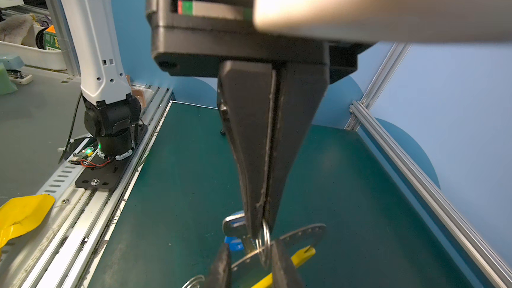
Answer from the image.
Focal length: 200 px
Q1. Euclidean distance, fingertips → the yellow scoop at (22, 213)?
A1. 41.9 cm

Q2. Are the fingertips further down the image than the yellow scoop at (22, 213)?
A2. yes

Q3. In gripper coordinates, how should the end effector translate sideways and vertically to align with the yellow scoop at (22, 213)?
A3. left: 35.5 cm, down: 14.7 cm

